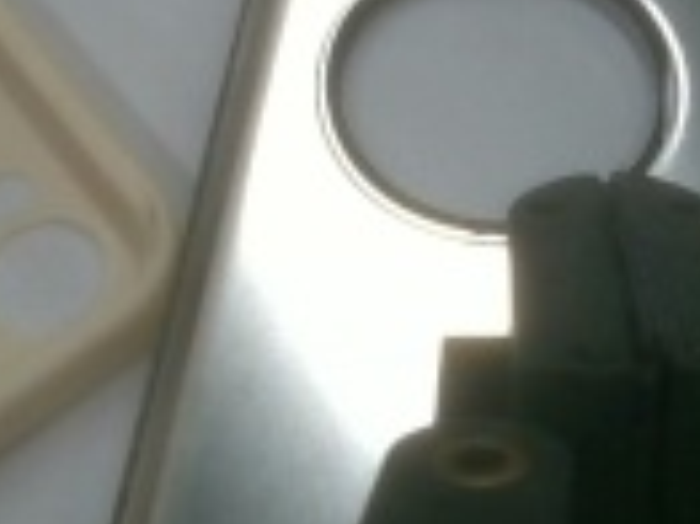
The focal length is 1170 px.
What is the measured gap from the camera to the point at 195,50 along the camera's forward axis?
184mm

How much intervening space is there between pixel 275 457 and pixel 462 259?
37 millimetres

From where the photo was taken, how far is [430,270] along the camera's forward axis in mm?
164

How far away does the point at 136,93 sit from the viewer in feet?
0.59

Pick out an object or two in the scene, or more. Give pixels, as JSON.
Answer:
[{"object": "grey phone case", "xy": [440, 328]}]

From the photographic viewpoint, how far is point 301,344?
16.0 cm

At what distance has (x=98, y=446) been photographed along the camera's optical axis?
0.16 metres

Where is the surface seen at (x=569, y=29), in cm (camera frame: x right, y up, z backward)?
(3.5, 3.7, -18.1)

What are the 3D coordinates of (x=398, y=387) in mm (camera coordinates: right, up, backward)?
(7, -16, -156)

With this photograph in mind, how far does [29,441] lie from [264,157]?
0.05m

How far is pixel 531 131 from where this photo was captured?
17.4 cm

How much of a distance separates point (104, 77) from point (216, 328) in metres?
0.05

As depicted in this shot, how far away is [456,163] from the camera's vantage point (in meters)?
0.17

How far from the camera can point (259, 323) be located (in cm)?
16.2
